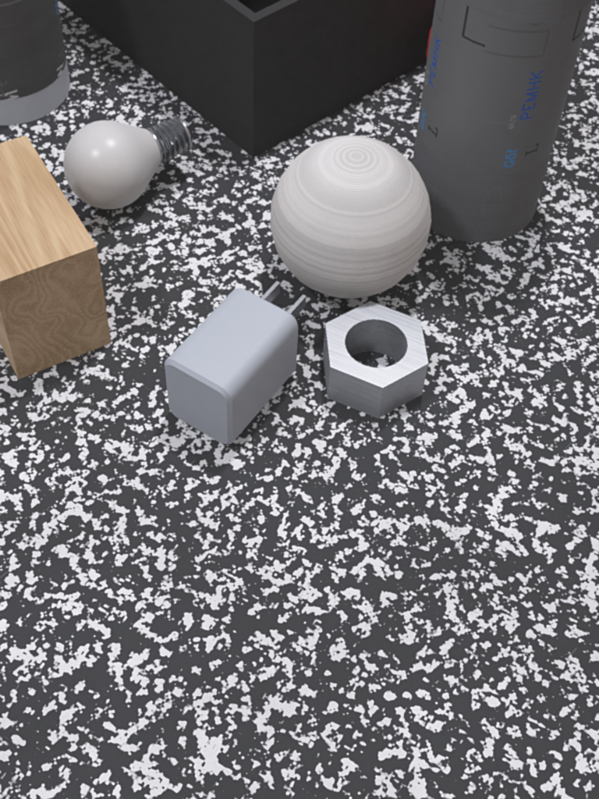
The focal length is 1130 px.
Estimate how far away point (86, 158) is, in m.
0.49
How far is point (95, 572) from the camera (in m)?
0.41
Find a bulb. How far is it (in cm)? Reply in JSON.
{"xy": [120, 159], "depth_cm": 48.8}
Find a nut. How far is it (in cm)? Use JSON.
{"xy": [381, 338], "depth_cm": 46.3}
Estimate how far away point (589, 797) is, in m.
0.36
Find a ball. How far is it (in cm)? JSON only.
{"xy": [350, 217], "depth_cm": 43.7}
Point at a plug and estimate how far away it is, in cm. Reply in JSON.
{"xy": [233, 363], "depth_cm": 41.9}
